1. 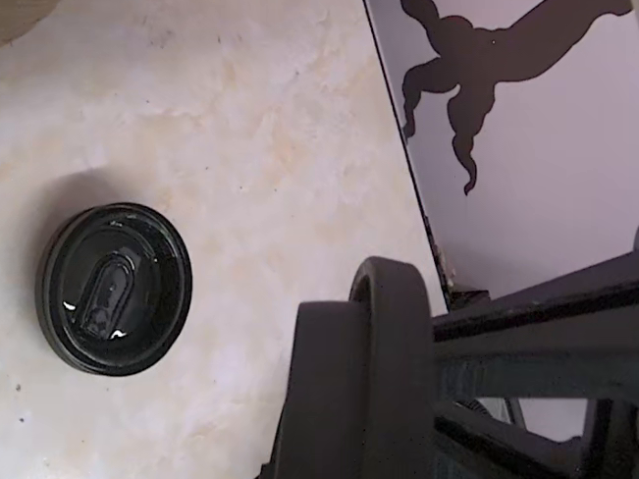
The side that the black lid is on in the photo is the left.
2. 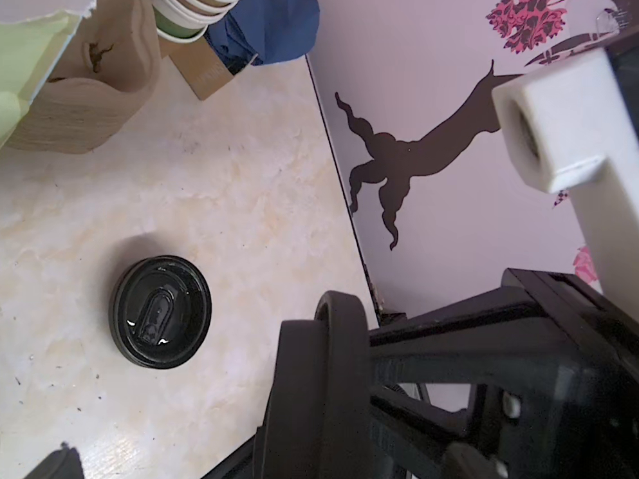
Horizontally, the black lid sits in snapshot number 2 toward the left.
